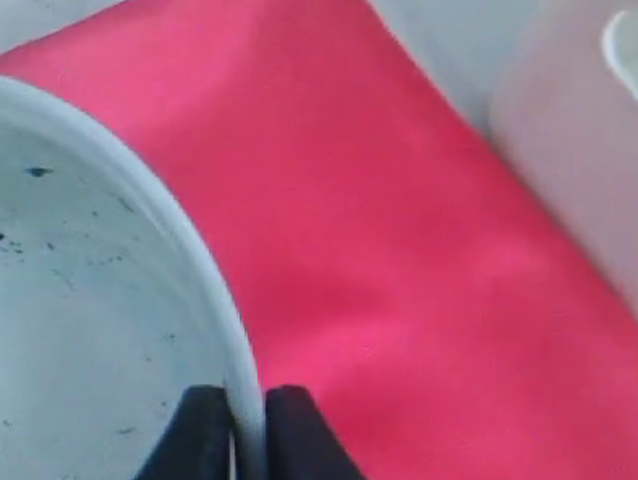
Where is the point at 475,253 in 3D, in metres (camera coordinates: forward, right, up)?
(0.327, 0.062, -0.005)

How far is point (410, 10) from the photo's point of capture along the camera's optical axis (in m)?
0.38

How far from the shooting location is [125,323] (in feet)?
0.48

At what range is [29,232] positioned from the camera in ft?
0.47

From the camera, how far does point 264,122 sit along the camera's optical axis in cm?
33.6

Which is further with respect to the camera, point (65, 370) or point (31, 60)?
point (31, 60)

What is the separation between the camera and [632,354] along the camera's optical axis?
0.32 metres

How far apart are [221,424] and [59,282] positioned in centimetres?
5.8

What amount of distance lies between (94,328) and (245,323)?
0.16 m

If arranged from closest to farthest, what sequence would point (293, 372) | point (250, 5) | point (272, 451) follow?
point (272, 451), point (293, 372), point (250, 5)

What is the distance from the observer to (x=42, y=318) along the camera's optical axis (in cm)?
14.9

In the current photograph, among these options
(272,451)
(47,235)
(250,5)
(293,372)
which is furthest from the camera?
(250,5)

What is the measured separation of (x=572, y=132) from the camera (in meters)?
0.30

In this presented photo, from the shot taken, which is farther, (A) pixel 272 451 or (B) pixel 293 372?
(B) pixel 293 372

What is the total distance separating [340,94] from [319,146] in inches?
1.06

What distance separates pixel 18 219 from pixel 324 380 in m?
0.18

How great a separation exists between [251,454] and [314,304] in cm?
20.7

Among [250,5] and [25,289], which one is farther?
[250,5]

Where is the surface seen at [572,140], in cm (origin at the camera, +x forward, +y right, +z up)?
(29.9, 9.1, 3.6)

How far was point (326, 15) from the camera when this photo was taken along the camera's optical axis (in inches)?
14.06

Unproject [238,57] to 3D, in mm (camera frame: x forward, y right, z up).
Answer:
(342, -35, 79)

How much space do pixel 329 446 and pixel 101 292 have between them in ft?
0.21

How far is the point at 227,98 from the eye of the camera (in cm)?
33.6
